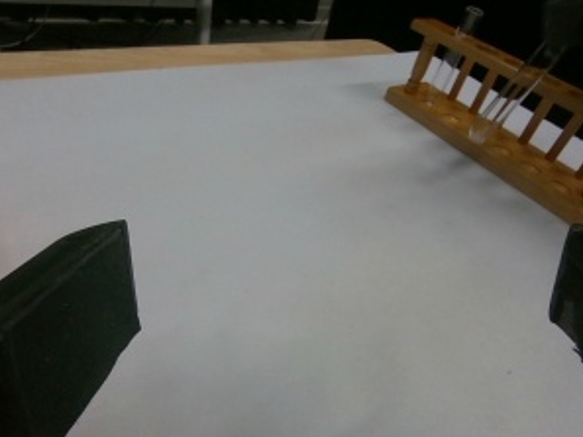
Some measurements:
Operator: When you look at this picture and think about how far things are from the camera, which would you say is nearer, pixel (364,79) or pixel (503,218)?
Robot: Pixel (503,218)
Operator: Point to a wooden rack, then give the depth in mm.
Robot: (525,147), 404 millimeters
